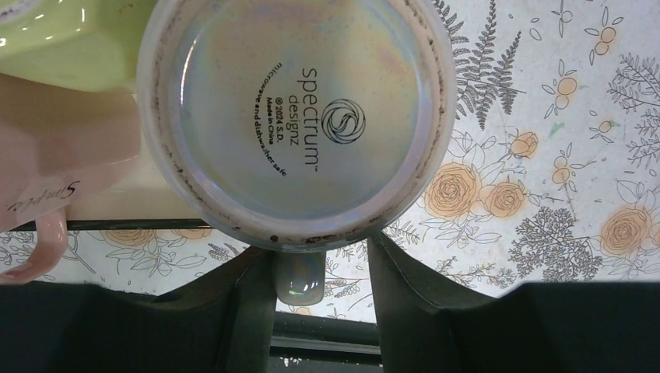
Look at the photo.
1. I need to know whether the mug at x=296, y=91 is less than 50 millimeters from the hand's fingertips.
no
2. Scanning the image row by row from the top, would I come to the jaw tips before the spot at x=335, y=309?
yes
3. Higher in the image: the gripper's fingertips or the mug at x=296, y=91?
the mug at x=296, y=91
